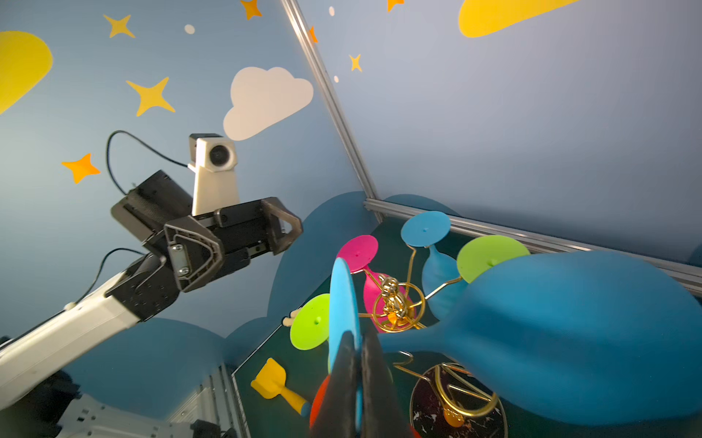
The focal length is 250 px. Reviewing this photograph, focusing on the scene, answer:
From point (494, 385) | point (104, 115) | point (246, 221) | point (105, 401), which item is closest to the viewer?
point (494, 385)

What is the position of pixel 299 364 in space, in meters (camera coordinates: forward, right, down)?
(0.650, -0.143, 0.404)

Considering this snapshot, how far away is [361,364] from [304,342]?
263mm

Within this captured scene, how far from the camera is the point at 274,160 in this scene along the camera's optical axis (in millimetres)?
792

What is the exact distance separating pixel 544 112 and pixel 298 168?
0.666 meters

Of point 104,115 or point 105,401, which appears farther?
point 105,401

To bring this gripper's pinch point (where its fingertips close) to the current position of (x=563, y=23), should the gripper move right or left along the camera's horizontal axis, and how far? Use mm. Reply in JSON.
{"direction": "right", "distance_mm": 312}

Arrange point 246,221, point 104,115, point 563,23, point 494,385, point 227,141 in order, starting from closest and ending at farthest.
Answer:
1. point 494,385
2. point 227,141
3. point 246,221
4. point 563,23
5. point 104,115

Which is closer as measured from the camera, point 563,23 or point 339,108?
point 563,23

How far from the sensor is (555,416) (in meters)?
0.104

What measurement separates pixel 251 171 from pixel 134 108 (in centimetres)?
29.6

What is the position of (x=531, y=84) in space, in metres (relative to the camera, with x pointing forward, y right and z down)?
(0.433, 0.312, -0.192)

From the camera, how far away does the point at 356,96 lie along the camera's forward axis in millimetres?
777

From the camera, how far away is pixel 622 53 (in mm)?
338

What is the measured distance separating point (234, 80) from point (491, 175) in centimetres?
72.8

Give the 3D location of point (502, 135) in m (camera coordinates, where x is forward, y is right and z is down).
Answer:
(0.518, 0.313, -0.127)

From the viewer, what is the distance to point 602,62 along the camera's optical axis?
0.356 meters

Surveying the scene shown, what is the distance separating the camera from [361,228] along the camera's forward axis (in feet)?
3.396

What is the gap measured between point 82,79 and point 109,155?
15.4 cm

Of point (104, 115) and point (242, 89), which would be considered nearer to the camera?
point (104, 115)

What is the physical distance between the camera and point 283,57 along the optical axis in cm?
77.0

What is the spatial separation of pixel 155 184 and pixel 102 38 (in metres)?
0.499

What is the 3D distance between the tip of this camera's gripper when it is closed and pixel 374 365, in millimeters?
22

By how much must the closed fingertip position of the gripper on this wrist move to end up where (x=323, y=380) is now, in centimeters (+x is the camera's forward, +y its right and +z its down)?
(49.0, -7.1, 35.0)

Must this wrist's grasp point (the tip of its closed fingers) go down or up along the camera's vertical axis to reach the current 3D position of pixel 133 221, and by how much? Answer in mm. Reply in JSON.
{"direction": "up", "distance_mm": 25}

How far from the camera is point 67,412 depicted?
340 millimetres

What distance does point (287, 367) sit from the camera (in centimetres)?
66.1
